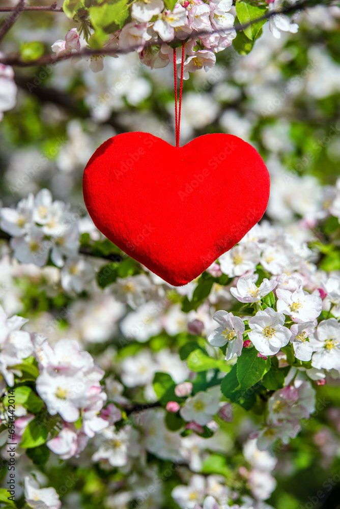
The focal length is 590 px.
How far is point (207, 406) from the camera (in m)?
0.526
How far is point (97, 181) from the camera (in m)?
0.481
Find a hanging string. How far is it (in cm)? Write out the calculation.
Position in the image: (175, 91)
Edges: (176, 145), (183, 40)
Size in pixels = √((183 − 176)² + (145 − 40)²) = 105 px
Physical size ≈ 9.1 cm
Distance from the camera = focal length × physical size / size in pixels = 590 × 9.1 / 105 = 51.1 cm
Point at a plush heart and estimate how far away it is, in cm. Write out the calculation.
Position in the image: (176, 199)
Edges: (84, 198), (267, 199)
Size in pixels = √((267 − 84)² + (199 − 198)²) = 183 px
Physical size ≈ 14.7 cm
Distance from the camera = focal length × physical size / size in pixels = 590 × 14.7 / 183 = 47.4 cm
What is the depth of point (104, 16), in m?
0.438
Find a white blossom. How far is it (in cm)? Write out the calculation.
Position in the image: (228, 333)
Edges: (223, 311), (232, 356)
Size in pixels = √((232 − 223)² + (356 − 311)²) = 46 px
Physical size ≈ 3.7 cm
Distance from the camera = focal length × physical size / size in pixels = 590 × 3.7 / 46 = 47.5 cm
